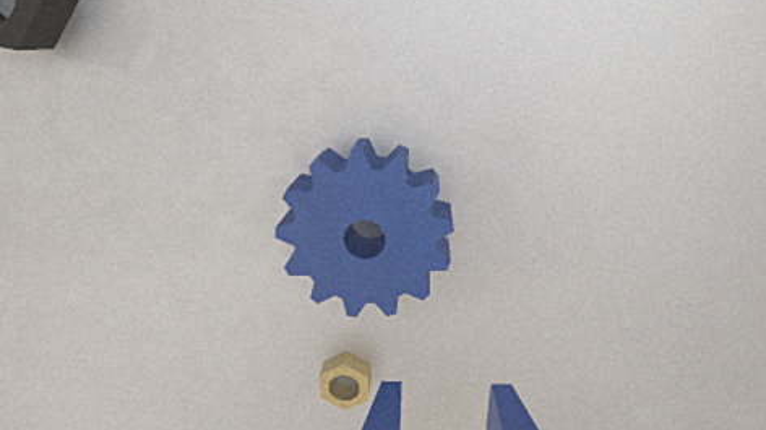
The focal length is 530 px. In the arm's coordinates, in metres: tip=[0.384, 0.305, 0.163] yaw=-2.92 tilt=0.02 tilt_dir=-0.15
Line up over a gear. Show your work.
Gear: at (356, 253)
Going straight down, the gripper lands at: (439, 278)
Gap right in the image ~ -0.029 m
Gap up in the image ~ 0.016 m
Image right, in the arm's axes = (cos(yaw), sin(yaw)) = (cos(-2.92), sin(-2.92)) = (-0.976, -0.220)
Image up, in the arm's axes = (-sin(yaw), cos(yaw)) = (0.220, -0.976)
Move = gap right * image right + gap up * image up = -0.029 * (-0.976, -0.220) + 0.016 * (0.220, -0.976) = (0.032, -0.009) m
Goal = tip + move = (0.384, 0.305) + (0.032, -0.009) = (0.416, 0.296) m
Distance to move = sqrt(0.032**2 + (-0.009)**2) = 0.033 m
Lined up before the move (within 0.02 m)? 0.033 >= 0.02, so no
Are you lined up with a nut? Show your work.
Nut: at (339, 390)
Going straight down, the gripper lands at: (439, 278)
Gap right in the image ~ -0.038 m
Gap up in the image ~ -0.051 m
Image right, in the arm's axes = (cos(yaw), sin(yaw)) = (cos(-2.92), sin(-2.92)) = (-0.976, -0.220)
Image up, in the arm's axes = (-sin(yaw), cos(yaw)) = (0.220, -0.976)
Move = gap right * image right + gap up * image up = -0.038 * (-0.976, -0.220) + (-0.051) * (0.220, -0.976) = (0.026, 0.058) m
Goal = tip + move = (0.384, 0.305) + (0.026, 0.058) = (0.410, 0.363) m
Distance to move = sqrt(0.026**2 + 0.058**2) = 0.064 m
Lined up (within 0.02 m)? 0.064 >= 0.02, so no
